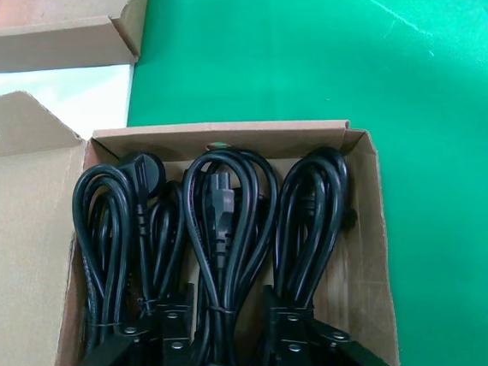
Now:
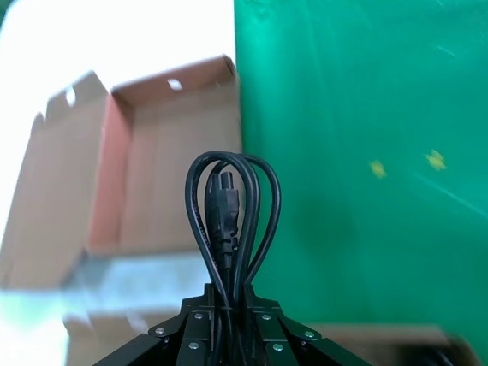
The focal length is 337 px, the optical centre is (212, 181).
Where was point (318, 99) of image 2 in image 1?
out of view
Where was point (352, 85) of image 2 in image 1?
out of view
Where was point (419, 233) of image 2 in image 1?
[339, 46]
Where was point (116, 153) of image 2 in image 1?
out of view
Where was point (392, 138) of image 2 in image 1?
out of view
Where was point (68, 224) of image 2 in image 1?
out of view
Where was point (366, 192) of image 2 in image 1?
[290, 2]
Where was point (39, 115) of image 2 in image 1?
out of view
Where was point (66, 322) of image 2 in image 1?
out of view
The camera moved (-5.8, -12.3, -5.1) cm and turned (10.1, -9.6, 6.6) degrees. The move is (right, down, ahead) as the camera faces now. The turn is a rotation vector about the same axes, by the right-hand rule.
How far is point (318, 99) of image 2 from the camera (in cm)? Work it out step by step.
Same point in image 1: out of view, so can't triangulate
Estimated depth ≈ 40.3 cm
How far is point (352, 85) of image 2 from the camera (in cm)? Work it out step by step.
Same point in image 1: out of view, so can't triangulate
Estimated depth ≈ 39.4 cm
